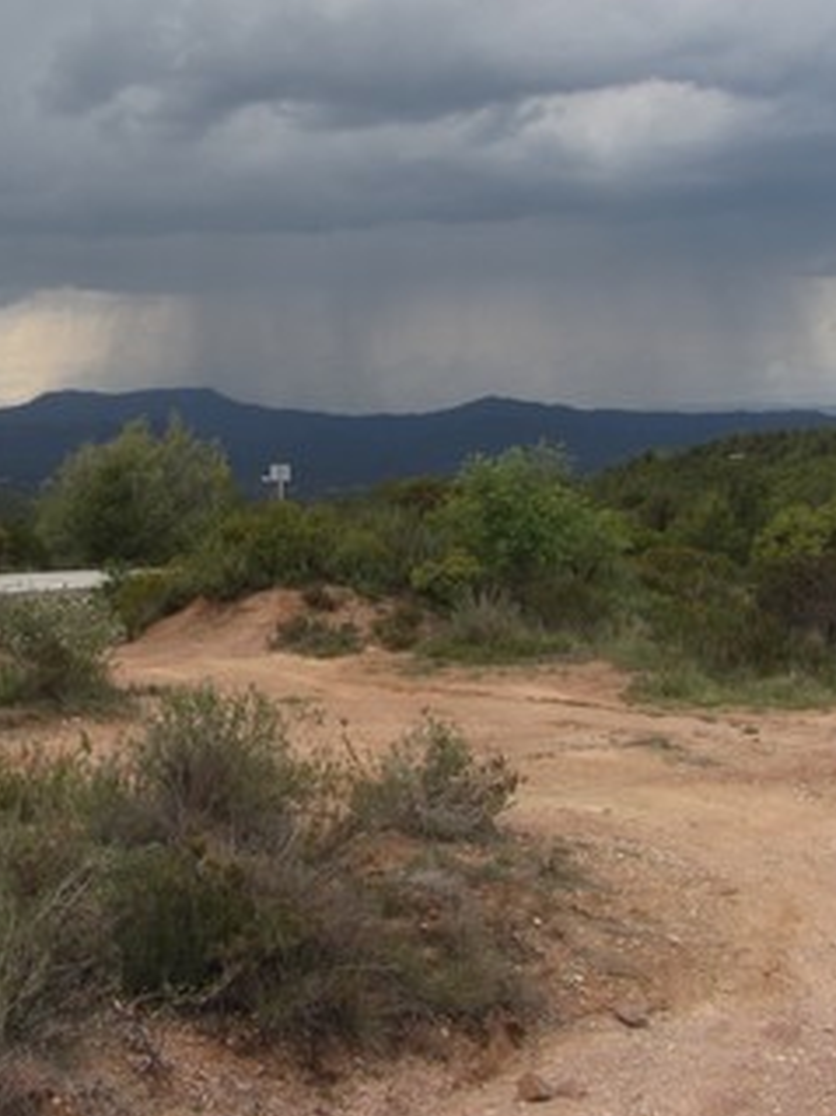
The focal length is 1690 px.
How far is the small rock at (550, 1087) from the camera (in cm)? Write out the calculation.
Edges: (517, 1085), (583, 1096)
True span: about 23.4 cm
Span in the image = sqrt((583 - 517)^2 + (1096 - 1085)^2) = 67 px
Distance = focal length * true span / span in the image = 1690 * 23.4 / 67 = 590.2 cm
